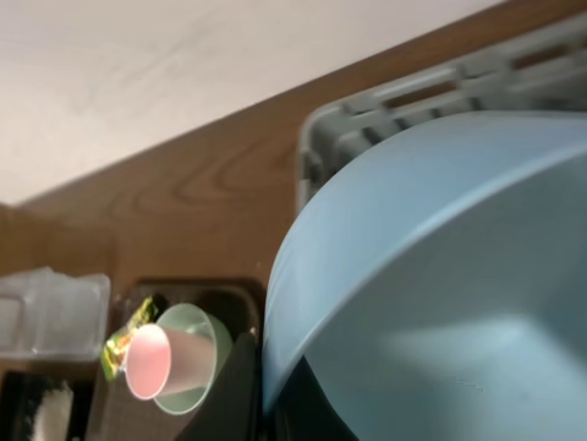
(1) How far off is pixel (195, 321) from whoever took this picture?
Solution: 46.3 cm.
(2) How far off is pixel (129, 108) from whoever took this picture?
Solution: 58.7 cm.
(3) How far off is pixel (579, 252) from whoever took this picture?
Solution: 13.5 cm.
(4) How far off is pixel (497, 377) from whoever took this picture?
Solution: 14.6 cm.
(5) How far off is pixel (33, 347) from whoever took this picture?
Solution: 70.2 cm.
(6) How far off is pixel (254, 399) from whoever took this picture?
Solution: 6.6 cm.
